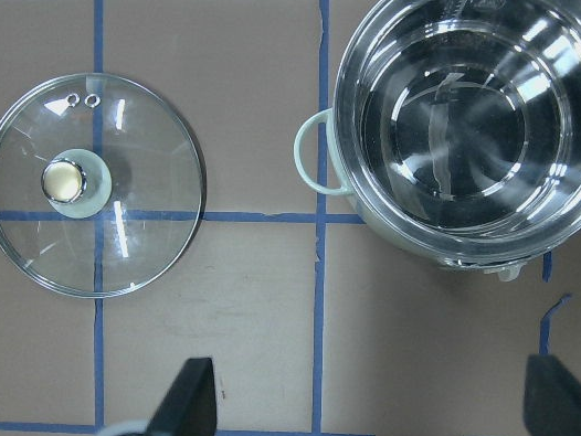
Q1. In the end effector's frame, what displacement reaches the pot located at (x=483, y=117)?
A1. 0.125 m to the right; 0.089 m up; 0.364 m forward.

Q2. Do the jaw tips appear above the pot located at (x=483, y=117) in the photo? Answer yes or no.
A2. No.

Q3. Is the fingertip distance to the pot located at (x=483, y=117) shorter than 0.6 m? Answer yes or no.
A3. Yes.

